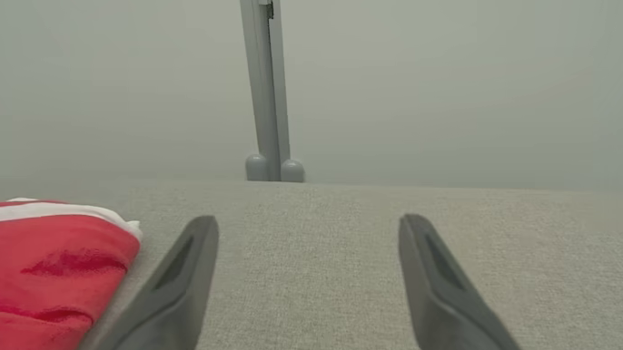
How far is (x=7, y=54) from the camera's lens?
75.2 cm

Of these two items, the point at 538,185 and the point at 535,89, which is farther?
the point at 538,185

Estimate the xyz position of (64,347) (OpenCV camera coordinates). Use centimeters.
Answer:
(-13.6, 9.5, 23.8)

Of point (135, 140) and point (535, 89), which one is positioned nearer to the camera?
point (535, 89)

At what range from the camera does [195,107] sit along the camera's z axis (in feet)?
2.49

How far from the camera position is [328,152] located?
75.3 cm

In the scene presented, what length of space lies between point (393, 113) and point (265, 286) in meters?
0.46

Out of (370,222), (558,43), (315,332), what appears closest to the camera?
(315,332)

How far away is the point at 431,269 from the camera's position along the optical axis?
3.49 inches

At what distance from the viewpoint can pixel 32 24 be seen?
0.72 m

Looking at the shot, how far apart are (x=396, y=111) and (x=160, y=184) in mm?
387

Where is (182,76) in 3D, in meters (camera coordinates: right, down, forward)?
(-0.213, -0.162, 0.735)

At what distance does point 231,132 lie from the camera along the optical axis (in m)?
0.78

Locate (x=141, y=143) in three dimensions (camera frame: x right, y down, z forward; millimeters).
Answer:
(-310, -57, 809)

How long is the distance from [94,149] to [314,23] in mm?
478

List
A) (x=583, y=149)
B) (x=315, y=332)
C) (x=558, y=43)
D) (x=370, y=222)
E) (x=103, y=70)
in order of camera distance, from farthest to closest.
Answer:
(x=103, y=70), (x=583, y=149), (x=558, y=43), (x=370, y=222), (x=315, y=332)

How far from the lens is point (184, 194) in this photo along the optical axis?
439mm

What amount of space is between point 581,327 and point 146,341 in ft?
0.94

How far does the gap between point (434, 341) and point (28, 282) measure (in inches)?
10.02

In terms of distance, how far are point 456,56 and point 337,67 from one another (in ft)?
0.56

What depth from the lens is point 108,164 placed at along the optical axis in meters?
0.84

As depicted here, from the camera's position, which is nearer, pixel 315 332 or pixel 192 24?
pixel 315 332

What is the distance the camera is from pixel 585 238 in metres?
0.36
